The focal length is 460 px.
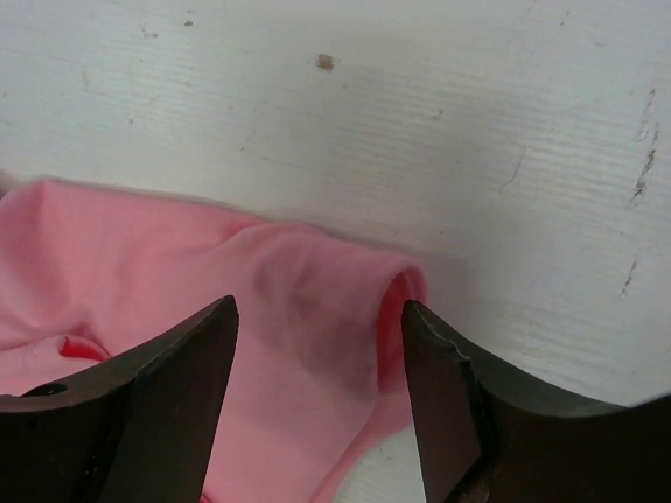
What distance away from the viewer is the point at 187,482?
10.2 cm

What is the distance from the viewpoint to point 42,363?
0.208 m

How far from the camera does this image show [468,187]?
158 millimetres

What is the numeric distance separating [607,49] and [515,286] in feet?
0.263

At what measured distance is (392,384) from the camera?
174mm

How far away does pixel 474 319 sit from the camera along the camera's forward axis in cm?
16.7

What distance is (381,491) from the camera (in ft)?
0.626

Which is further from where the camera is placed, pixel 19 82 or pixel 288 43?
pixel 19 82

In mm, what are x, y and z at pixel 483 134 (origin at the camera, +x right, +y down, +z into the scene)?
(50, -39, 154)

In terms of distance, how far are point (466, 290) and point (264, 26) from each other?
0.394 ft

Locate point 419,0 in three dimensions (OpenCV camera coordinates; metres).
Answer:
(0.028, -0.083, 0.151)

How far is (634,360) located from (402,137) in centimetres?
11.2

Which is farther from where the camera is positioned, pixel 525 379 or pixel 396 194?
pixel 396 194

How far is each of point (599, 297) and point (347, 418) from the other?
0.337 feet

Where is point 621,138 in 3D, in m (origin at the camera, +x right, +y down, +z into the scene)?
(0.091, -0.036, 0.144)

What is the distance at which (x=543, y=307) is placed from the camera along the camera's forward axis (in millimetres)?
160

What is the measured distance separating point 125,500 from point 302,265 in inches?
4.17

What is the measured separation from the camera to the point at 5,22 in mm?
192

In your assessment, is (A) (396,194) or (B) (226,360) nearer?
(B) (226,360)

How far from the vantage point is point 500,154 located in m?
0.154

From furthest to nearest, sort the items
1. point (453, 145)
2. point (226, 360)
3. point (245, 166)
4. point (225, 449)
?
point (225, 449), point (245, 166), point (453, 145), point (226, 360)

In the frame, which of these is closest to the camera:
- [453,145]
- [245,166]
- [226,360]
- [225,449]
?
[226,360]

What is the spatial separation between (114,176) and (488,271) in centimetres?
15.6
